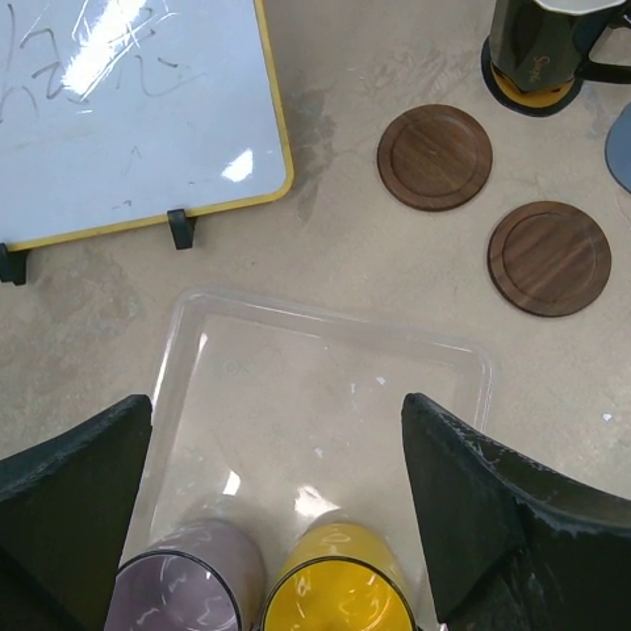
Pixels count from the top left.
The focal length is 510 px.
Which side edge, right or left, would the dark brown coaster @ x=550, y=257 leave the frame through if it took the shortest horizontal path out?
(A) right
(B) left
(A) right
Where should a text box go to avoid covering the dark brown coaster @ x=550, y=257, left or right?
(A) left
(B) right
(A) left
